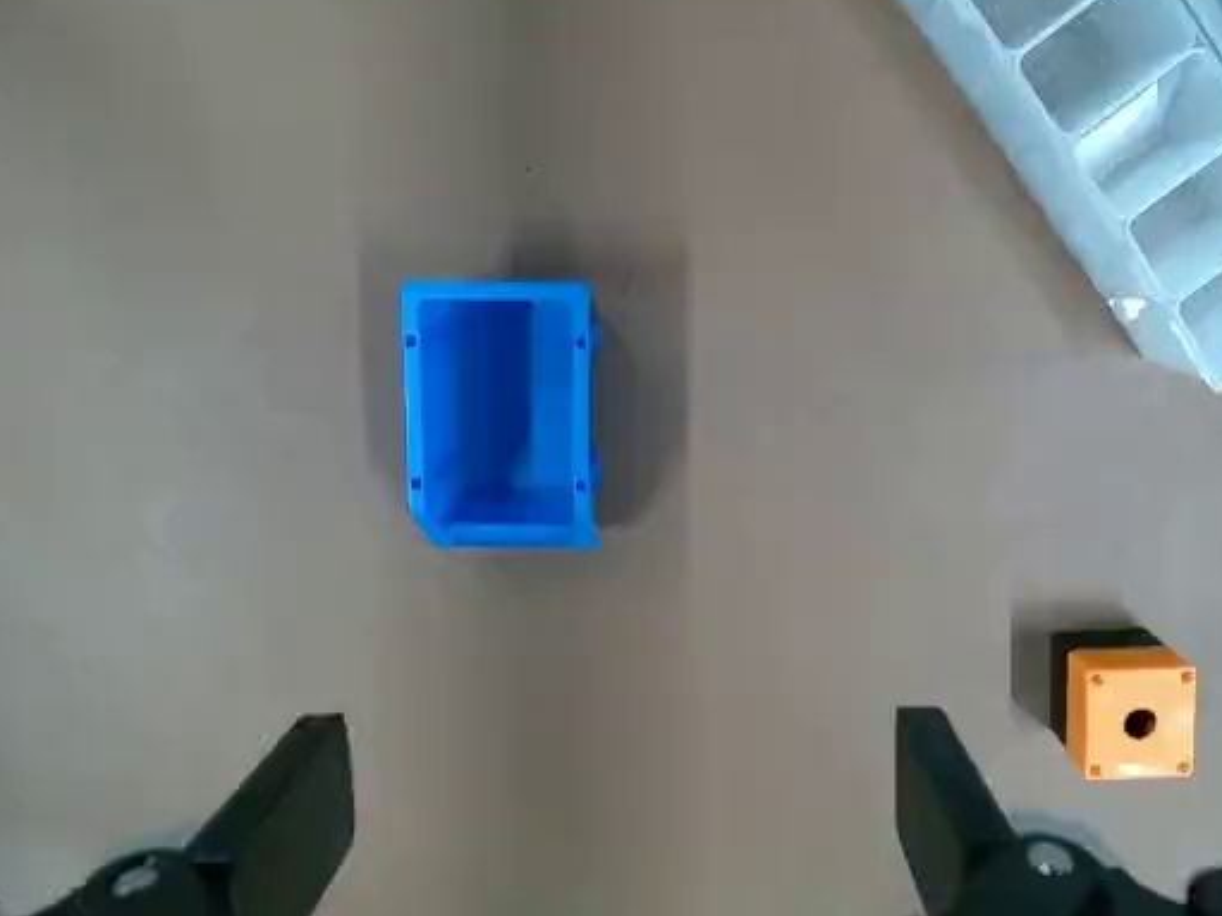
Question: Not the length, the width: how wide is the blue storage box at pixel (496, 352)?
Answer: About 11.3 cm across.

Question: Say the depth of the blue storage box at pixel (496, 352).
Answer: That's 63.3 cm.

